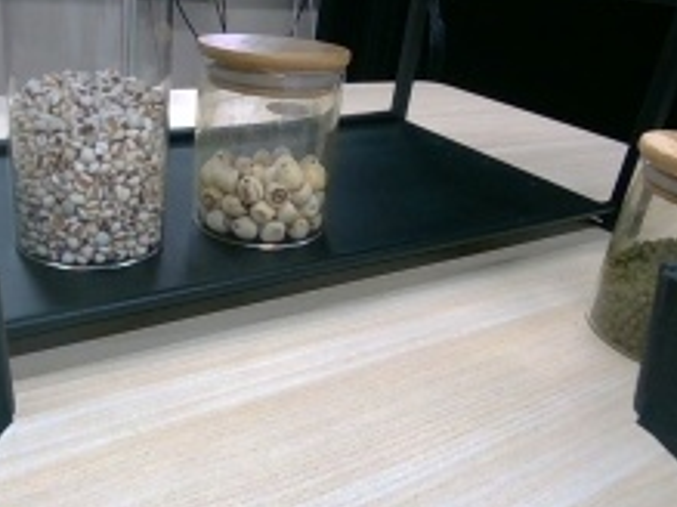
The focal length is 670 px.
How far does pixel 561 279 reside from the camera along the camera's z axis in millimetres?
394

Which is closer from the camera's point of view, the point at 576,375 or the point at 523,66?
the point at 576,375

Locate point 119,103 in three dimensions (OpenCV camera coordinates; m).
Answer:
(-0.092, -0.063, 0.272)

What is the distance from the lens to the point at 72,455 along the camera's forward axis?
20.7 centimetres

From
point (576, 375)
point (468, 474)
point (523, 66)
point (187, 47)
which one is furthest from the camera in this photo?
point (187, 47)

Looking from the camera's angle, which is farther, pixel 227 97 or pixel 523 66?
pixel 523 66

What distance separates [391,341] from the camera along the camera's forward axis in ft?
0.998

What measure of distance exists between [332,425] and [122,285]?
0.372ft

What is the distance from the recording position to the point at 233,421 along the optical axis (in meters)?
0.237

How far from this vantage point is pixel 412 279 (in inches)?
14.34

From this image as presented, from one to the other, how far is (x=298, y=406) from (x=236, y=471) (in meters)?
0.042

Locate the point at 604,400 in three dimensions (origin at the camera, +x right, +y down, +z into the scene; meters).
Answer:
(0.108, 0.060, 0.288)

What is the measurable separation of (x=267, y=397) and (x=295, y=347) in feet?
0.123

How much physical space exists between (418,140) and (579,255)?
20.9 centimetres

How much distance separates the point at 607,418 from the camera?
0.277 m

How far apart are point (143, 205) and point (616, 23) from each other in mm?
1047

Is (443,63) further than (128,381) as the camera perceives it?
Yes

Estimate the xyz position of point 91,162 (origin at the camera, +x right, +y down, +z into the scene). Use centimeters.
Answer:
(-10.5, -3.9, 27.6)

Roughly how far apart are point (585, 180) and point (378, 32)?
1.040 m

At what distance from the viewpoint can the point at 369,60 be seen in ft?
5.038

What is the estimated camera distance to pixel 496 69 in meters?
1.333

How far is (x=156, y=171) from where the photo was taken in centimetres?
30.3

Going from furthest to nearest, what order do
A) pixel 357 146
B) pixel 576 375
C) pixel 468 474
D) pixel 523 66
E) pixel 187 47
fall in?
pixel 187 47
pixel 523 66
pixel 357 146
pixel 576 375
pixel 468 474
